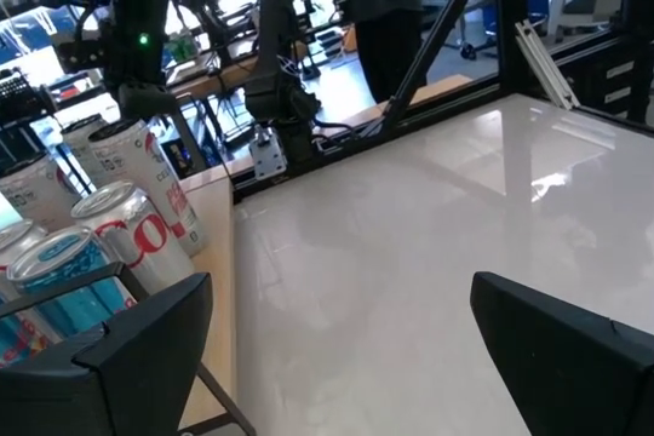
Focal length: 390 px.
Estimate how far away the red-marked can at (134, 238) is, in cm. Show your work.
Physical size ≈ 4.7 cm
Opposite edges: (118, 255), (159, 214)
Size in pixels = √((159 − 118)² + (255 − 214)²) = 58 px
Distance = focal length × physical size ÷ size in pixels = 390 × 4.7 ÷ 58 = 31.6 cm
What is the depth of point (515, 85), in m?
0.621
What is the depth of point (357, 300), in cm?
38.5
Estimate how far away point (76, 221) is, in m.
0.311
